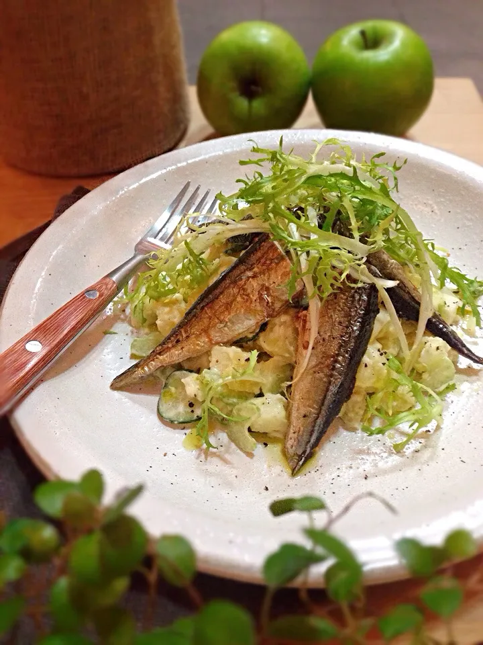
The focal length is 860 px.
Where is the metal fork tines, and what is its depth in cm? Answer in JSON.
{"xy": [175, 220], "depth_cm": 51.9}
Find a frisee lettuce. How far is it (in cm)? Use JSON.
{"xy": [221, 398], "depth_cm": 43.4}
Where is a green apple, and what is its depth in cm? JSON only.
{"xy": [372, 78], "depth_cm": 59.7}
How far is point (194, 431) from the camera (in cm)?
42.8
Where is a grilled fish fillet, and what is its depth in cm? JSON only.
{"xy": [223, 309], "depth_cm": 44.2}
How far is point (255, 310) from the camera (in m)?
0.441
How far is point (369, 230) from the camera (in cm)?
44.1
